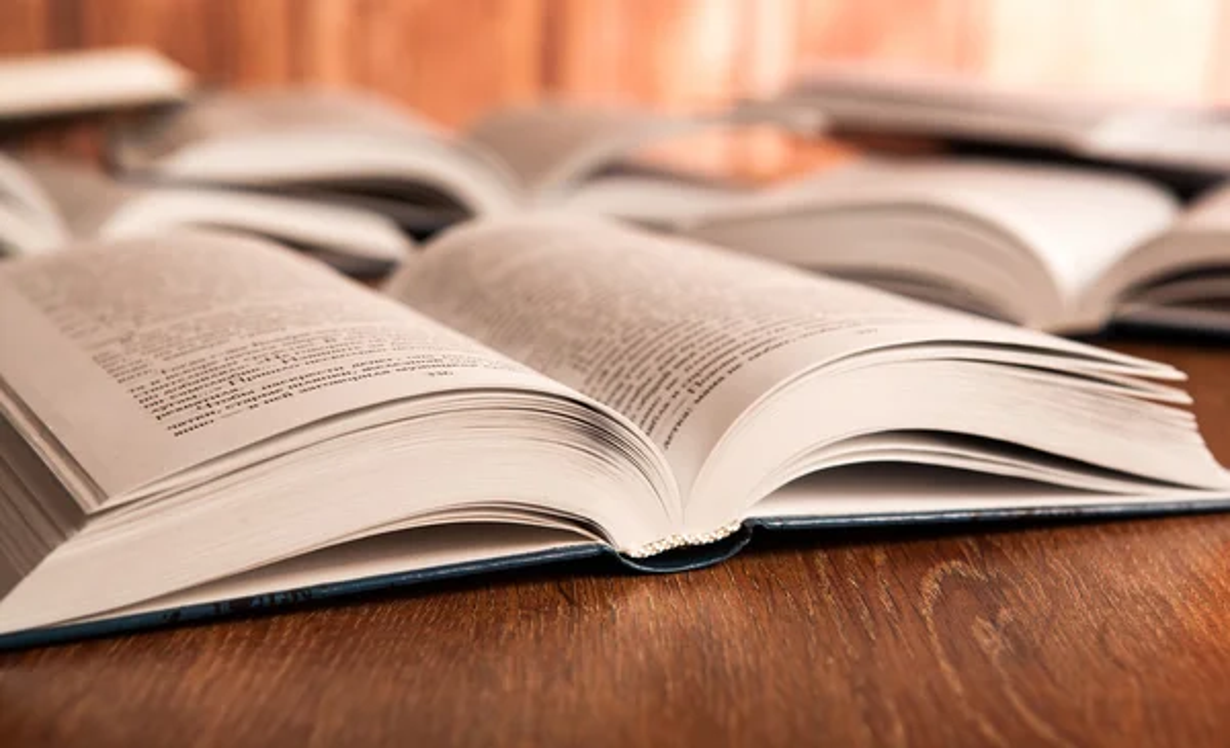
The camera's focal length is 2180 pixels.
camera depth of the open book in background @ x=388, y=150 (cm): 85.6
